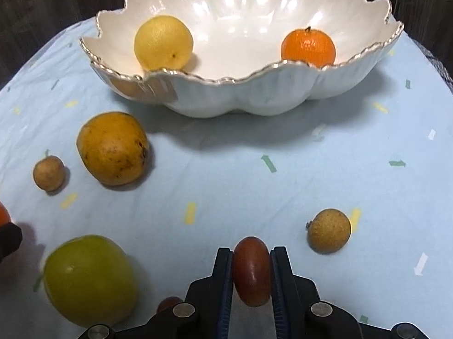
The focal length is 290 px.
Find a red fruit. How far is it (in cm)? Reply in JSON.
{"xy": [251, 272], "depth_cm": 11.0}
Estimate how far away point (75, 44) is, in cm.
32.6
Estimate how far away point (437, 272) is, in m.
0.133
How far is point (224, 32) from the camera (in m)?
0.294
